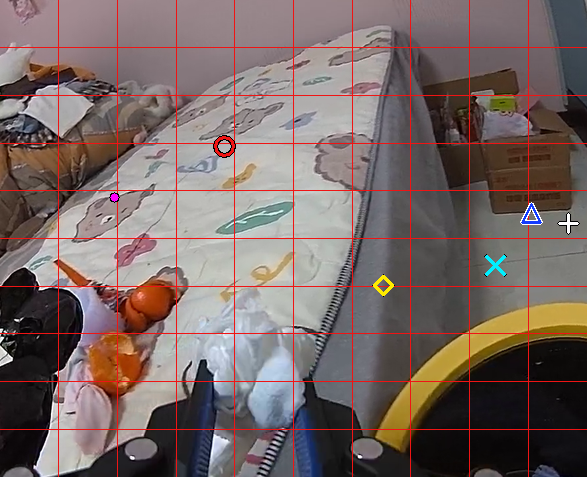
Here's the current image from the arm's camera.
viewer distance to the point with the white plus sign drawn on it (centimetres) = 104.3
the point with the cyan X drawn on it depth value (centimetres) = 104.1
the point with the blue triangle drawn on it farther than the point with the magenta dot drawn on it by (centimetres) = 23.4
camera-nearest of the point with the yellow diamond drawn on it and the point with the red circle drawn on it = point with the yellow diamond drawn on it
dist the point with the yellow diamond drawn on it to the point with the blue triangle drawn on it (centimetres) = 103.5
